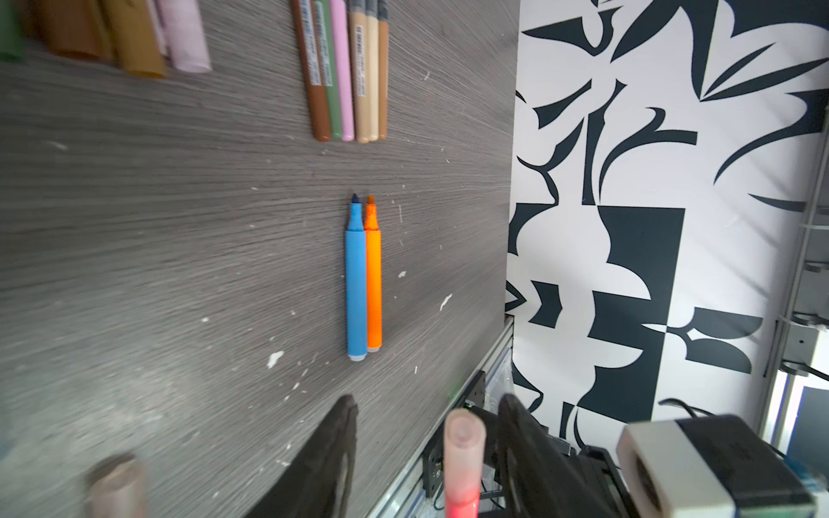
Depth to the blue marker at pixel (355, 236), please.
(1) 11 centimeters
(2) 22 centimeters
2
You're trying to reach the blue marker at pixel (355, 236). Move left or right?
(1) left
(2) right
1
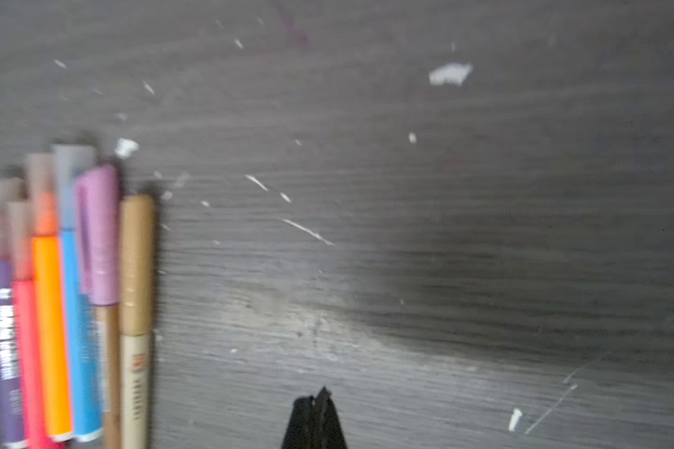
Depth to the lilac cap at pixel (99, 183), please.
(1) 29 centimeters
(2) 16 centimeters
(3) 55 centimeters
2
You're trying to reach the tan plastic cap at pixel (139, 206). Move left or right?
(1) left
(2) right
1
